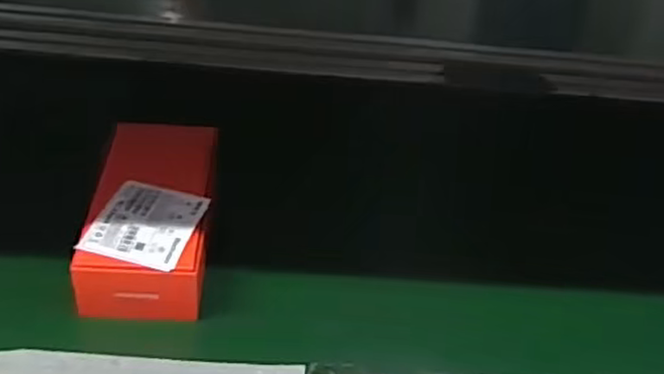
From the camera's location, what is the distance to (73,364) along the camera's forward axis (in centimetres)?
49.9

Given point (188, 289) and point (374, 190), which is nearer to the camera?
point (188, 289)

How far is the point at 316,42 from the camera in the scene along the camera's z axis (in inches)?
38.15

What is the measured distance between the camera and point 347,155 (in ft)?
3.064

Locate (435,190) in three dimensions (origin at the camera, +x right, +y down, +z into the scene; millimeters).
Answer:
(140, 4, 932)

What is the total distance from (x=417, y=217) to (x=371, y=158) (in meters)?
0.102

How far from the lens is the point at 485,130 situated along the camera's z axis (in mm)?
899

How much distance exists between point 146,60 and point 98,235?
35.4 cm

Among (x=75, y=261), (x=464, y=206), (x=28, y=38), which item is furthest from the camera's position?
(x=464, y=206)

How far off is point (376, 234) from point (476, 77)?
249 mm

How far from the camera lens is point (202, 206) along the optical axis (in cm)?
55.7

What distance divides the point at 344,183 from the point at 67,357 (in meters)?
0.502

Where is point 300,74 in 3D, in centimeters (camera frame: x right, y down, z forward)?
(-4.1, -14.5, 89.2)

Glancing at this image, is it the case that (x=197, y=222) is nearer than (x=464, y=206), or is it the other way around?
(x=197, y=222)

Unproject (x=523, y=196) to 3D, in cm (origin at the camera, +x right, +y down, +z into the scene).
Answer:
(25.2, 1.3, 90.8)

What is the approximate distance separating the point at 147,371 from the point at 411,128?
529 millimetres

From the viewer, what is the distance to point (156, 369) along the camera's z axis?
49.8cm

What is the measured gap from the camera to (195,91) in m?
0.854

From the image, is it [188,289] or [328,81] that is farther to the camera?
[328,81]

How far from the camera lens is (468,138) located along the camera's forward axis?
2.979 ft

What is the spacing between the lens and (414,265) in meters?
0.943

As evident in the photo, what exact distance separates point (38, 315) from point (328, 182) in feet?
1.313

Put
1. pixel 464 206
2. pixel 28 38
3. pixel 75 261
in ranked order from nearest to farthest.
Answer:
pixel 75 261 → pixel 28 38 → pixel 464 206
